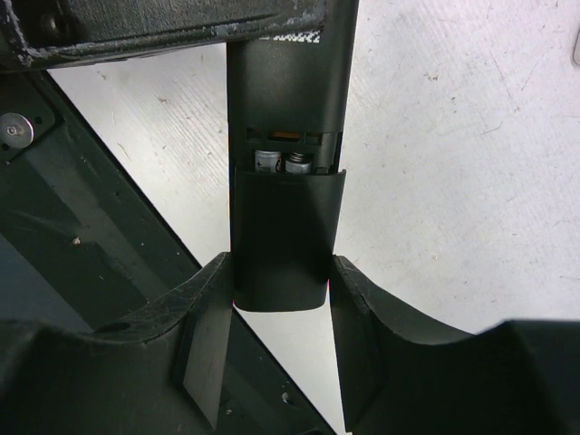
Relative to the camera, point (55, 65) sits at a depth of 95 mm.
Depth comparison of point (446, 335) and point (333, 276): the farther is point (333, 276).
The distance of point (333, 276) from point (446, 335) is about 71 mm.
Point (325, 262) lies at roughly 142 mm from the camera.
